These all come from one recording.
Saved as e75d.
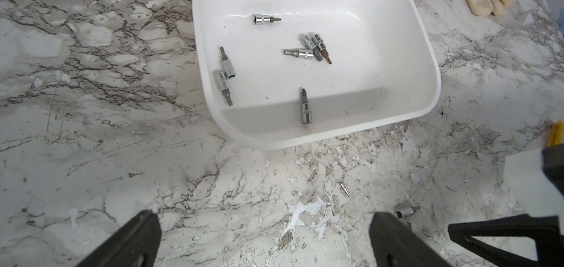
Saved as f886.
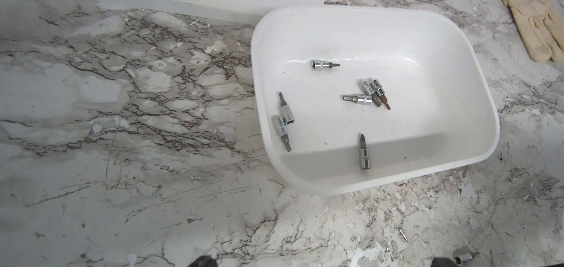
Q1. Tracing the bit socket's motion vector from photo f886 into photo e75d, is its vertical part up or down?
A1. up

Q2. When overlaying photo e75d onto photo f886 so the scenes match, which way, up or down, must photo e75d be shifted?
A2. down

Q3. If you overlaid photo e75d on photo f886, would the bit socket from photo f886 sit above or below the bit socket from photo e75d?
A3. below

